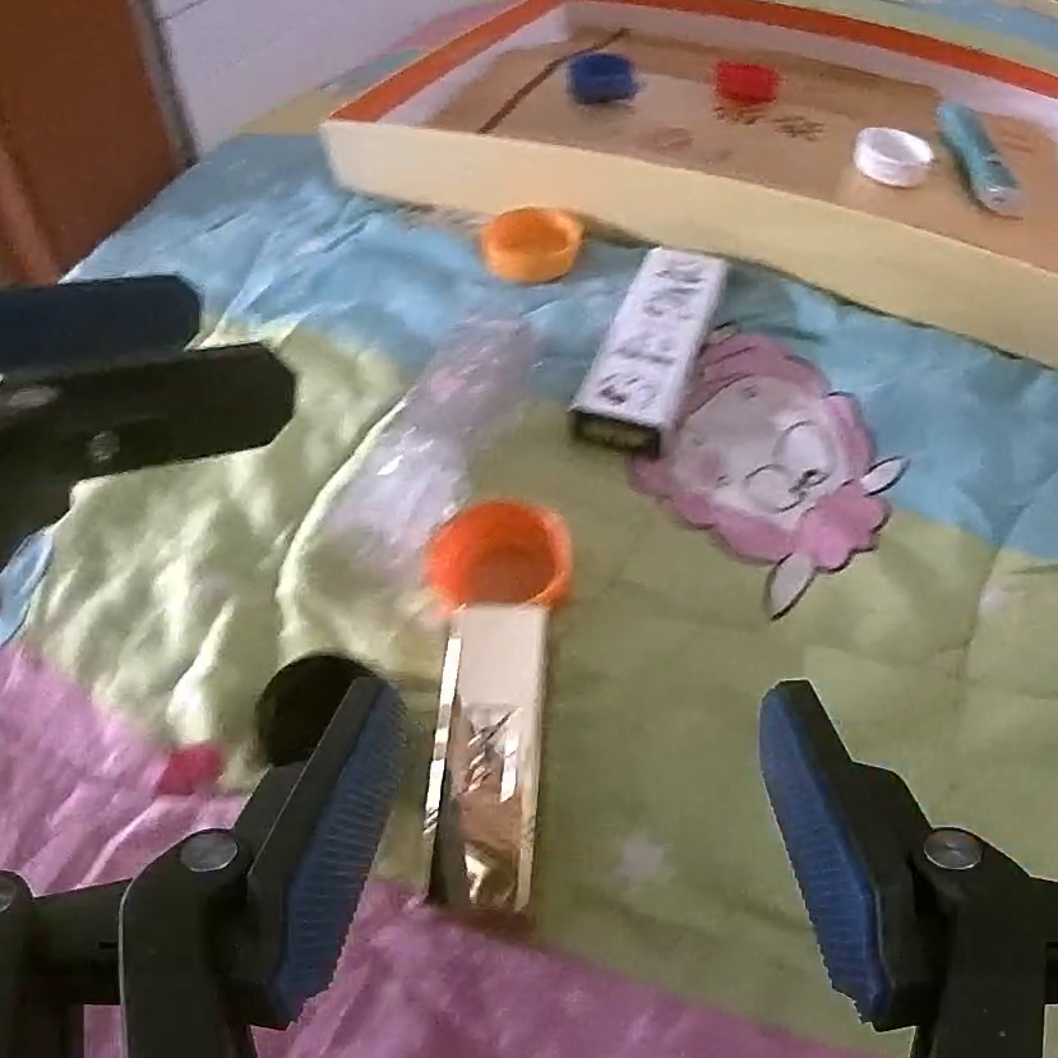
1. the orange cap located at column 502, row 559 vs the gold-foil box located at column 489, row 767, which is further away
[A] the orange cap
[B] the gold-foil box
A
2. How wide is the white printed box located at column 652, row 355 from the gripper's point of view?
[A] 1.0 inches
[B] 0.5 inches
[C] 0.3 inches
A
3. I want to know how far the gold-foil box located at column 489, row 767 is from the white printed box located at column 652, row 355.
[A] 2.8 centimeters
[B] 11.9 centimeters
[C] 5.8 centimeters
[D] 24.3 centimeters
B
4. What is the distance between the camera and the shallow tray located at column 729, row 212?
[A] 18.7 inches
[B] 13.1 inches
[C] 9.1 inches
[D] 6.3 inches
C
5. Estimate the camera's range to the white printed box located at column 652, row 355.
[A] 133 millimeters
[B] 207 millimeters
B
